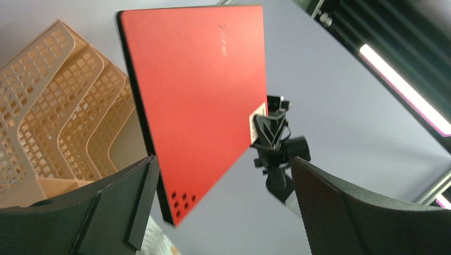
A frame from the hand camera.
How far away is the binder located at x=197, y=91 from the hand's fingertips? Tell me briefly. -> Roughly 15.5cm.
